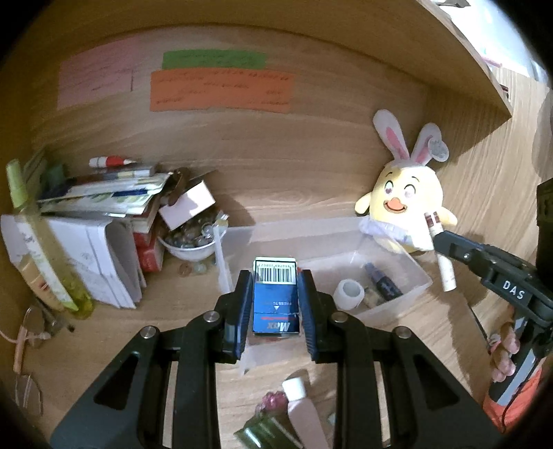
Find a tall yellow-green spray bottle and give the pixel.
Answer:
[41, 242]

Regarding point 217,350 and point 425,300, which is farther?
point 425,300

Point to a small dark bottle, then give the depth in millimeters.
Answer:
(383, 287), 280 millimeters

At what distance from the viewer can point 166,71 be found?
8.15 inches

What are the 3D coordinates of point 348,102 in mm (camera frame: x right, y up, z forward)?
(125, 210, 309)

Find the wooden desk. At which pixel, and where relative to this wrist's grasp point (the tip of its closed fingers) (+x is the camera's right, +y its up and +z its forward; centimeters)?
(151, 306), offset (-16.4, -7.5, 9.9)

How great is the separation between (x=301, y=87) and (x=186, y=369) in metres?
0.348

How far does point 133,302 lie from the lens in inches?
8.31

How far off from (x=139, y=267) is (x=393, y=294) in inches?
14.08

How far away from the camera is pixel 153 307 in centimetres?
22.9

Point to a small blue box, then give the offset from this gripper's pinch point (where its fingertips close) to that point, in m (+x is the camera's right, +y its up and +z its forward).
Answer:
(275, 302), offset (0.000, -0.009, -0.017)

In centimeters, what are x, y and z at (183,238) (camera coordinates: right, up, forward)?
(-12.4, -2.0, 26.5)

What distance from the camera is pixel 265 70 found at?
24.8 cm

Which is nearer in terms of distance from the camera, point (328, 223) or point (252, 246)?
point (252, 246)

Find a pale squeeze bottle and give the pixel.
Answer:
(304, 410)

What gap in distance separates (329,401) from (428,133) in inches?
18.99

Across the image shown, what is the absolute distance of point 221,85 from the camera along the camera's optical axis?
0.245 metres

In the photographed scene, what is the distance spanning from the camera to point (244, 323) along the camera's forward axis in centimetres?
7.8

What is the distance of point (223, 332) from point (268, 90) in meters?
0.309

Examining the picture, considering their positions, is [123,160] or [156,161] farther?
[156,161]

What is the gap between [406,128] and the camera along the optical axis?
1.197 feet

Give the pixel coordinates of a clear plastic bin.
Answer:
[420, 287]

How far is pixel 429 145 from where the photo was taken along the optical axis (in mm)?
317
